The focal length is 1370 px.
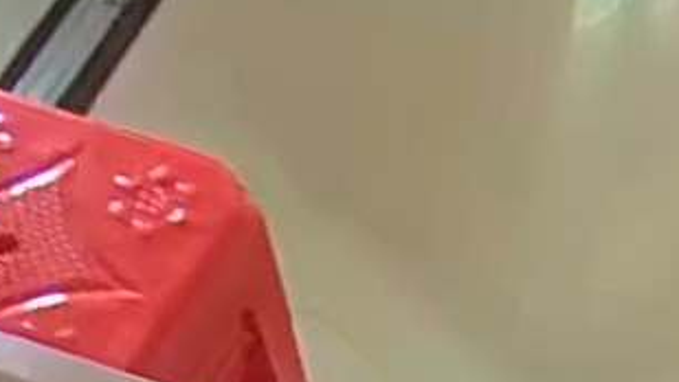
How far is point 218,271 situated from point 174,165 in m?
0.10

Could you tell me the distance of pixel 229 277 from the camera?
3.553ft

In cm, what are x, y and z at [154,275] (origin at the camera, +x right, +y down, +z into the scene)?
(-13.0, 5.9, 95.8)

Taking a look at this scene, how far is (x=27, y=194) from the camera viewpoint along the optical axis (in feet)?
3.32

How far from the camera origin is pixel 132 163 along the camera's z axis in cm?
102.5

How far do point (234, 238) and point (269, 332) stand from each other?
9.7 centimetres

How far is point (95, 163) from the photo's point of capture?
1026 millimetres

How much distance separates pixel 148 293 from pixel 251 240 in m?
0.15

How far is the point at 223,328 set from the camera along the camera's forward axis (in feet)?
3.61

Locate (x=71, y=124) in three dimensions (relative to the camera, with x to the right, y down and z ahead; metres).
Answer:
(-0.205, -0.052, 1.044)

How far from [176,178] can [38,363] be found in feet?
1.11

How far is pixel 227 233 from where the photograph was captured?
1055 millimetres

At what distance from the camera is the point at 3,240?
995 millimetres

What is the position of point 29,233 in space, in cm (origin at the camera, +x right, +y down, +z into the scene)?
(-22.6, 3.1, 99.1)

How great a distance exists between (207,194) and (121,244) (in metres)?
0.08

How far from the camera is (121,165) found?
1.03 metres

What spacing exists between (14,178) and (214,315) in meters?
0.19

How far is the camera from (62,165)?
1.02m
